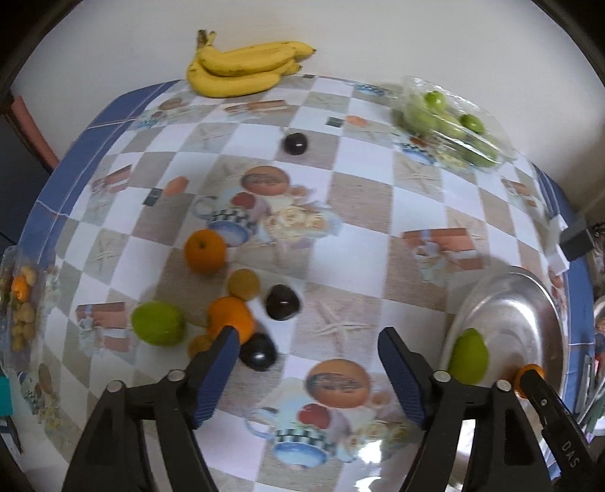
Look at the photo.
Is the green fruit at <157, 323> more remote from the camera than the lone dark plum at <295, 143>? True or false?
Answer: false
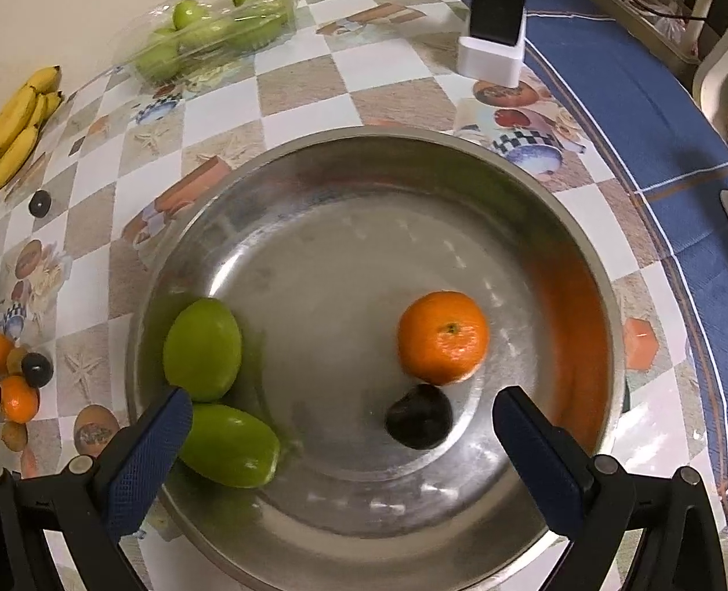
Is the plum at <419, 416> more remote from the camera than the surface at <338, 113>? True or false?
Answer: false
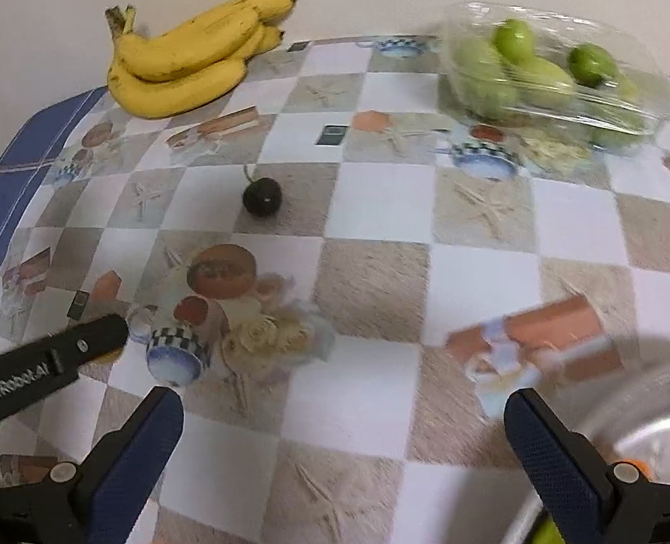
Is the surface at <393, 279> more remote from the camera than the surface at <59, 70>? True or false?
Answer: false
